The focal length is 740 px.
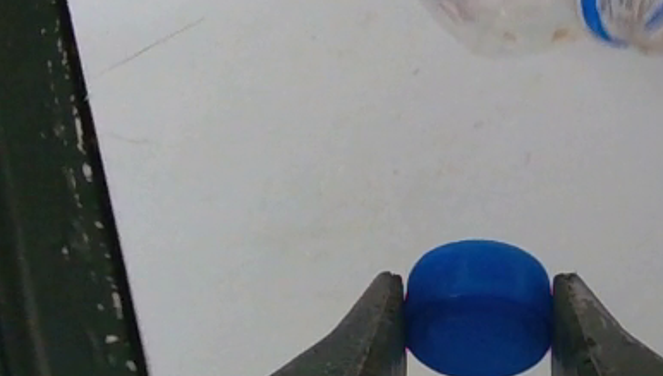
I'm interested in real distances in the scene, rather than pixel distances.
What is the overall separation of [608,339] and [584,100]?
39.8cm

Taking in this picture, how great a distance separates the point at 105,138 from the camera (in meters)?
0.45

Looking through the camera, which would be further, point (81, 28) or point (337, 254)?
point (81, 28)

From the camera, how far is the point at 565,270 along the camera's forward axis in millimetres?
434

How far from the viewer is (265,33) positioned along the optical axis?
0.47m

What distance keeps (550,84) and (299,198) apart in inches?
7.00

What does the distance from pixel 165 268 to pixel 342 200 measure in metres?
0.10

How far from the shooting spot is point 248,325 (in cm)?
42.5

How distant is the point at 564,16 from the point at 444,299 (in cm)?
8.0

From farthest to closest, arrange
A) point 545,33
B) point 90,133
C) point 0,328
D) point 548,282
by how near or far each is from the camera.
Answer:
point 90,133, point 0,328, point 545,33, point 548,282

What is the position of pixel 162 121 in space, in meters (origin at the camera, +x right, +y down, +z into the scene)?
(-0.095, -0.039, 0.458)

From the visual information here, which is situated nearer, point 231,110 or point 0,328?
point 0,328

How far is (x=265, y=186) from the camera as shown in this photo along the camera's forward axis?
17.60 inches

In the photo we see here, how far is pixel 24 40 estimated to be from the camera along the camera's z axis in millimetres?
468

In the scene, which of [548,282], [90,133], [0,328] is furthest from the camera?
[90,133]

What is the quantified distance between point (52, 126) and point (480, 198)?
0.811 ft

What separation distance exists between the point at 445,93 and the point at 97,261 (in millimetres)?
223

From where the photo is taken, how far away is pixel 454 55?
474 mm

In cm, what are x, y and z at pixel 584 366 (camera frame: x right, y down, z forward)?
(3.2, 2.3, 9.0)

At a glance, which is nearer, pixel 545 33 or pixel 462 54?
pixel 545 33

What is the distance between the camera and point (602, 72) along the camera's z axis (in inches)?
18.60

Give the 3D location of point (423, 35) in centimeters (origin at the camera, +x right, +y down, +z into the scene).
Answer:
(6.0, -9.9, 47.7)

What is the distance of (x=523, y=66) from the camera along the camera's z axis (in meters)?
0.47
